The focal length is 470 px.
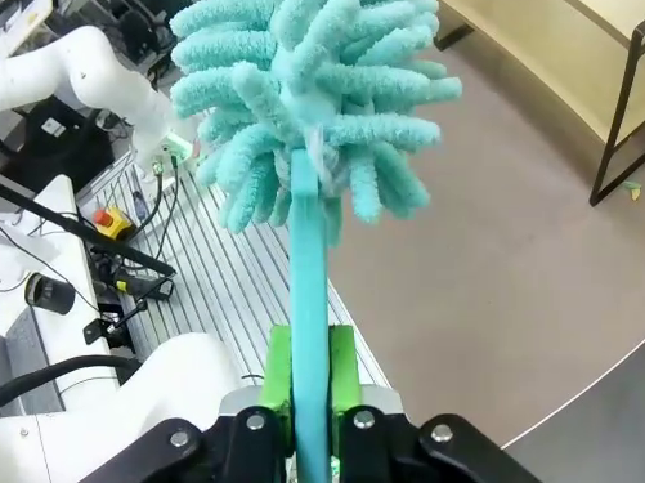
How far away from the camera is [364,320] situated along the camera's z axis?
0.690 m

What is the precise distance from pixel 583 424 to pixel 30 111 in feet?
9.615

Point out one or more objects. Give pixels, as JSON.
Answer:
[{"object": "teal duster", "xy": [305, 86]}]

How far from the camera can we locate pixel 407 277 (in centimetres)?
68.5

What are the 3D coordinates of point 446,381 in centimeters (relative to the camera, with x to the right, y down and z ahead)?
(17.4, 19.5, 61.4)

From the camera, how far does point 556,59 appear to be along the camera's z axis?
0.519 m

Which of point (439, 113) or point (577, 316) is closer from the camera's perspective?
point (577, 316)

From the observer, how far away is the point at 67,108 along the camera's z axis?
229.1cm

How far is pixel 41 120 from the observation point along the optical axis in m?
2.064

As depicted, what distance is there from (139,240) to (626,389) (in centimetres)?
148.4

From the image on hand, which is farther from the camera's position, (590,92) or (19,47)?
(19,47)

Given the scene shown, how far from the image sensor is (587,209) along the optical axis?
604 millimetres

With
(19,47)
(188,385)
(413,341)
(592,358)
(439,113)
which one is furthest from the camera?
(19,47)

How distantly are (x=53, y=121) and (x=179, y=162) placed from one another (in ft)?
4.899

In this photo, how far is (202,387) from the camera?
0.467m

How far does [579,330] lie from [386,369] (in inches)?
11.07

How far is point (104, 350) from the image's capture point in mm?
922

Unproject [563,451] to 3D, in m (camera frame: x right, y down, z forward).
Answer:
(0.746, 0.638, 1.192)
